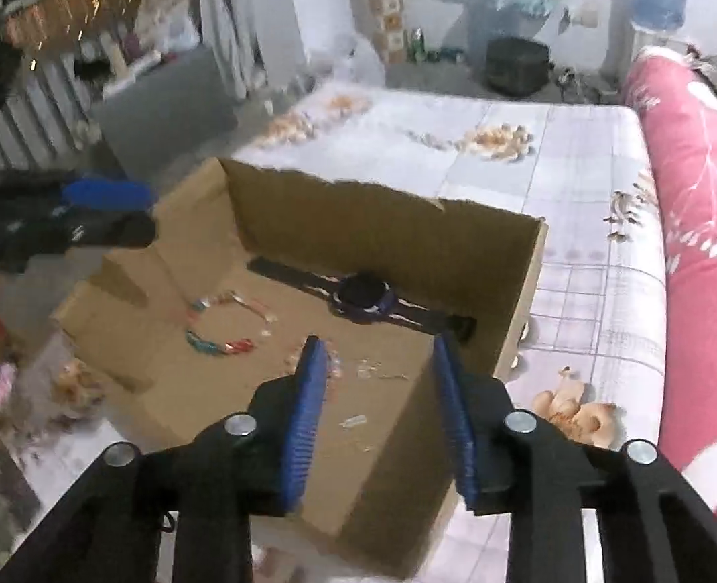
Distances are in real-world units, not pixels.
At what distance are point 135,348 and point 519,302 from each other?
12.79 inches

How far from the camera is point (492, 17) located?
61.20 inches

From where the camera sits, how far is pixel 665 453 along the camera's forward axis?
0.716ft

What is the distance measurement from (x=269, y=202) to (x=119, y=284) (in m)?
0.158

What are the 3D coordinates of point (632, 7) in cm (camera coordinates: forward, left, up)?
(122.0, -124.7, 124.9)

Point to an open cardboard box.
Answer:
(522, 273)

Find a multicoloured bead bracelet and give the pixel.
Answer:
(217, 340)

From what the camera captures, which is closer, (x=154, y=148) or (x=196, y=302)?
(x=196, y=302)

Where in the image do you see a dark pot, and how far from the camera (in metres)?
[515, 65], 1.418 metres

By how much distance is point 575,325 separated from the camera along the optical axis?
30.6 cm

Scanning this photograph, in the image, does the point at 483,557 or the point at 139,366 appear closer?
the point at 483,557

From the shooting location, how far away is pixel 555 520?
5.4cm

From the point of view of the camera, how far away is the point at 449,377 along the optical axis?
10.2 cm

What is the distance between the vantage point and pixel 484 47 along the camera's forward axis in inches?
65.81

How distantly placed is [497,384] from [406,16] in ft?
7.498

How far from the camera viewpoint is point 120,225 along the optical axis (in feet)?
0.566

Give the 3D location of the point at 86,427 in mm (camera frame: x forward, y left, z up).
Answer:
(326, 266, -140)

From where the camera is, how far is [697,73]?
0.493 metres

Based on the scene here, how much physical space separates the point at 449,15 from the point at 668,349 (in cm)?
208.0

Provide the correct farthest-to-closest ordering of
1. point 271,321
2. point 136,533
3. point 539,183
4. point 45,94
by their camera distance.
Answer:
point 45,94 > point 539,183 > point 271,321 > point 136,533

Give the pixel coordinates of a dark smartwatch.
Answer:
[364, 296]
